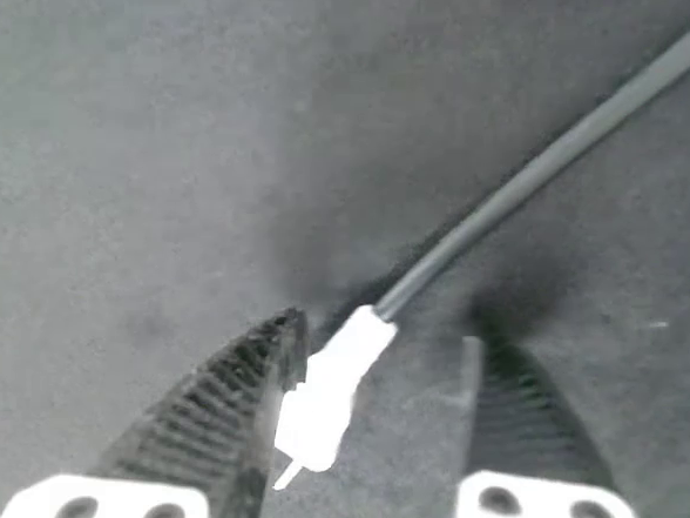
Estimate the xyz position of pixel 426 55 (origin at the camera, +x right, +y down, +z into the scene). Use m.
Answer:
(0.015, -0.036, 0.096)

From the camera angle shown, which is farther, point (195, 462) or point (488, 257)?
point (488, 257)

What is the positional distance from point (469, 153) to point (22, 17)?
0.10m

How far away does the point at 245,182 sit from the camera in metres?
0.11

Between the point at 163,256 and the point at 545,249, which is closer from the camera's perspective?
the point at 545,249

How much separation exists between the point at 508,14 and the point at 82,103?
89mm

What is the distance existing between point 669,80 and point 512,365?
0.06 metres

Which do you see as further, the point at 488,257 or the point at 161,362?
the point at 161,362

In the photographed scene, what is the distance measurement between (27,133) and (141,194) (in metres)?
0.03

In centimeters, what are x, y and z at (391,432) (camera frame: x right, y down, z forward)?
(1.1, 4.1, 12.7)

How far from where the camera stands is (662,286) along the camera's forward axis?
99 mm

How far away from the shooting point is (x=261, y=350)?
0.11 metres

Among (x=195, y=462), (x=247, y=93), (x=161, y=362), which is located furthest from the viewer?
(x=161, y=362)

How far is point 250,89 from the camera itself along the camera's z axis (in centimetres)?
10.4

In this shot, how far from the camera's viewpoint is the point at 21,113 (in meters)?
0.12

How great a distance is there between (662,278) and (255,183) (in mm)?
80

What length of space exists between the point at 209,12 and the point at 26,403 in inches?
4.92

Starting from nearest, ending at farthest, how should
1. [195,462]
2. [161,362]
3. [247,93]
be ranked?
[195,462]
[247,93]
[161,362]

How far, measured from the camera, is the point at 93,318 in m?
0.14

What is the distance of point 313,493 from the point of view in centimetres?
14.1

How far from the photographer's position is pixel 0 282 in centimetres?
14.1

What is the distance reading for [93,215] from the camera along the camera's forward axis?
0.13 meters

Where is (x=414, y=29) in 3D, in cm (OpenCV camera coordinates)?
(1.2, -4.0, 9.4)
